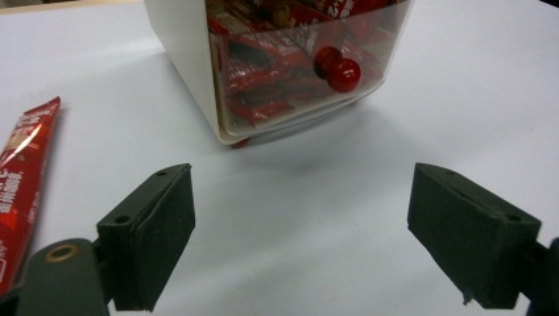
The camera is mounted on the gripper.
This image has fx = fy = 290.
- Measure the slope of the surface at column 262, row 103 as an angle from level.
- 82°
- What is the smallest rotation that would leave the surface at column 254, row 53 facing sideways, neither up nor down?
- 7°
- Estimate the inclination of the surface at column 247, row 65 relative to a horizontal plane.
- 84°
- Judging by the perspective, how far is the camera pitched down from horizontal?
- 49°
